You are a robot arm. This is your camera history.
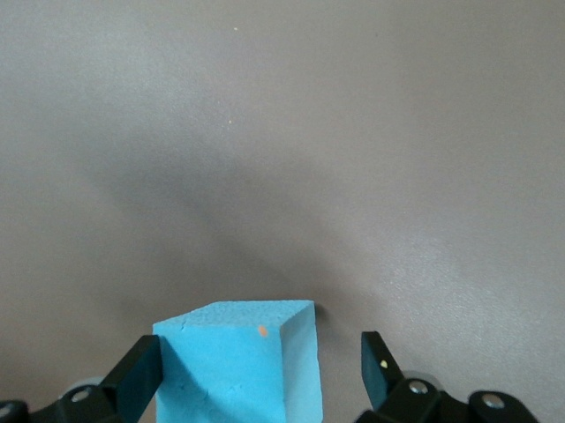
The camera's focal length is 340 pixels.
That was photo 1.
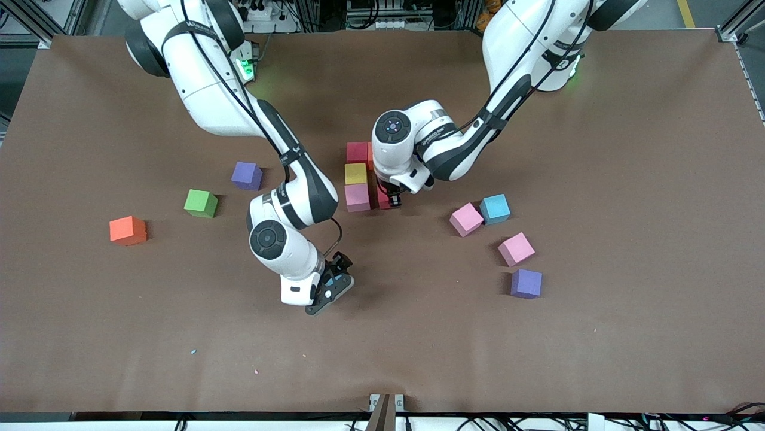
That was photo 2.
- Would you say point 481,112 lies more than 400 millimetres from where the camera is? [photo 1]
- No
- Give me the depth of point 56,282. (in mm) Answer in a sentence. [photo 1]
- Its depth is about 211 millimetres.
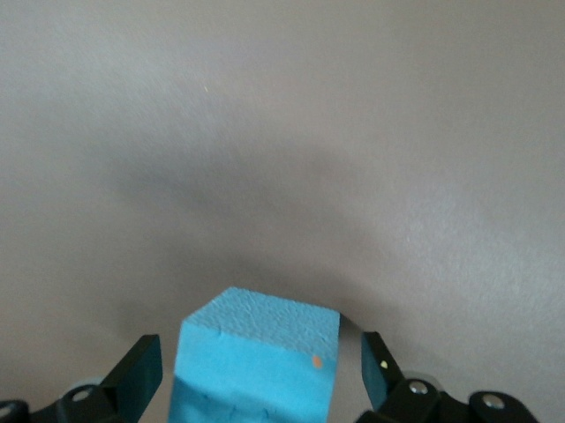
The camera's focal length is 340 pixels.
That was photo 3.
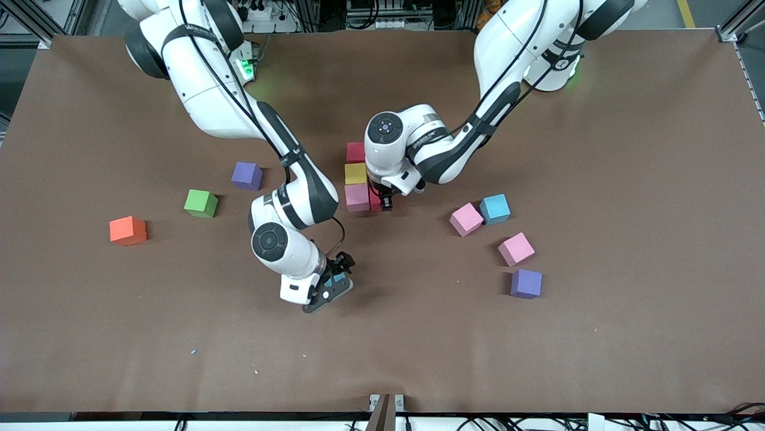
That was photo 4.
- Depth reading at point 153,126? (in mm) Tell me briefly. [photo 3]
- Close to 187 millimetres.
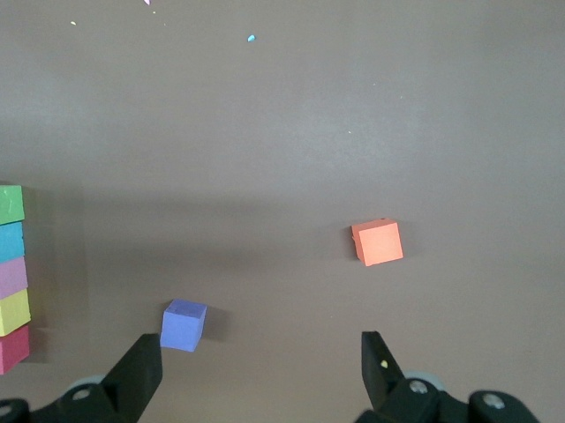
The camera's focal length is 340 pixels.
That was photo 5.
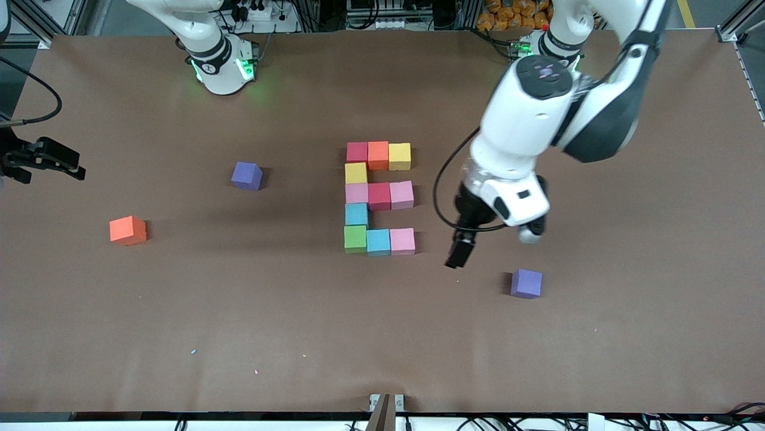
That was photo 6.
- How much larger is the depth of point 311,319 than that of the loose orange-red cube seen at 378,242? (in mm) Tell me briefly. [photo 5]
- 81 millimetres.
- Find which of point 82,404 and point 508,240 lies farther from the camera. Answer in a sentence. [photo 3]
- Point 508,240 sits farther back.
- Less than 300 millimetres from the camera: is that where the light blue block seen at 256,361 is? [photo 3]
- Yes
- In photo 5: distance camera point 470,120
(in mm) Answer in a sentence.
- It's 565 millimetres away.
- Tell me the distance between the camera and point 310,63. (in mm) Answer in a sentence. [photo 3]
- It's about 173 millimetres away.
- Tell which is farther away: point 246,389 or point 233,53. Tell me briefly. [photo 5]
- Point 246,389, by depth.
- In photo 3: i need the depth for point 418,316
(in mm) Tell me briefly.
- Estimated at 167 millimetres.
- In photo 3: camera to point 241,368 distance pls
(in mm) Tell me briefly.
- 119 millimetres, roughly.
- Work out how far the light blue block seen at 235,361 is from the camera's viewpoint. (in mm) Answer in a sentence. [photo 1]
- It's 135 millimetres away.
